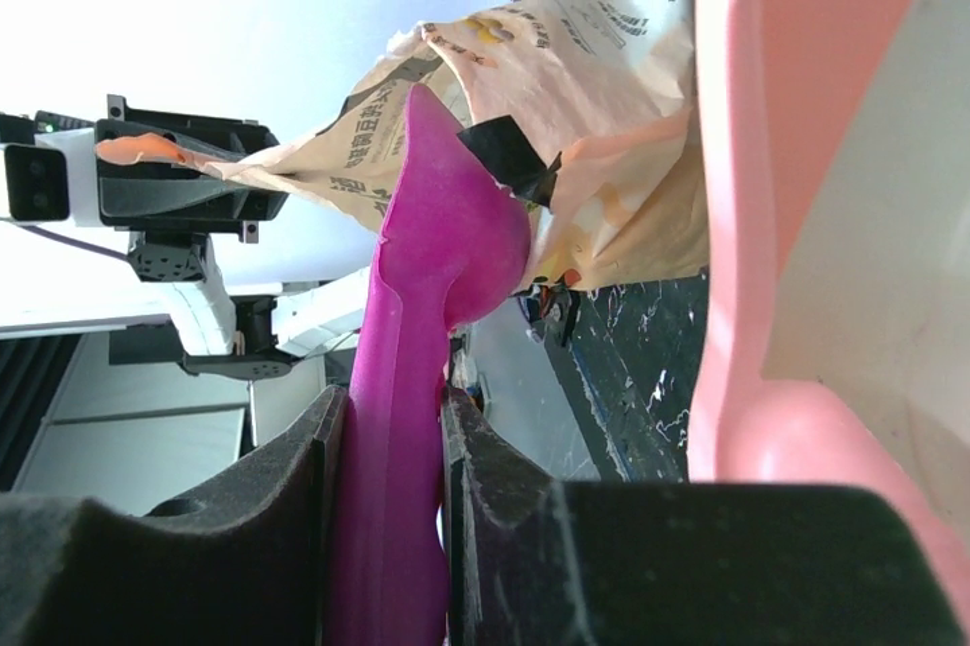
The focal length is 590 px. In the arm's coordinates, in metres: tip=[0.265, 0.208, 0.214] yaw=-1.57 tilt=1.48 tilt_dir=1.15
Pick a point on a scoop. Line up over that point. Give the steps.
Scoop: at (454, 242)
Going straight down, the gripper lands at: (738, 375)
Gap right in the picture ≈ -0.035 m
Gap up in the picture ≈ 0.030 m
Picture right, in the arm's axes = (cos(yaw), sin(yaw)) = (cos(-1.57), sin(-1.57)) = (0.001, -1.000)
Picture up, in the arm's axes = (-sin(yaw), cos(yaw)) = (1.000, 0.001)
Move = gap right × picture right + gap up × picture up = -0.035 × (0.001, -1.000) + 0.030 × (1.000, 0.001) = (0.030, 0.035) m
Target = tip + move = (0.265, 0.208) + (0.030, 0.035) = (0.295, 0.243) m
Distance to move = √(0.030² + 0.035²) = 0.046 m
Already lined up (within 0.02 m)? 0.046 ≥ 0.02, so no
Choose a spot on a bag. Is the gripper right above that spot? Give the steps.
Bag: at (577, 66)
Going straight down, the gripper lands at: (738, 375)
Gap right in the picture ≈ -0.086 m
Gap up in the picture ≈ 0.075 m
Picture right, in the arm's axes = (cos(yaw), sin(yaw)) = (cos(-1.57), sin(-1.57)) = (0.001, -1.000)
Picture up, in the arm's axes = (-sin(yaw), cos(yaw)) = (1.000, 0.001)
Move = gap right × picture right + gap up × picture up = -0.086 × (0.001, -1.000) + 0.075 × (1.000, 0.001) = (0.075, 0.086) m
Target = tip + move = (0.265, 0.208) + (0.075, 0.086) = (0.340, 0.294) m
Distance to move = √(0.075² + 0.086²) = 0.114 m
Lined up (within 0.02 m)? 0.114 ≥ 0.02, so no
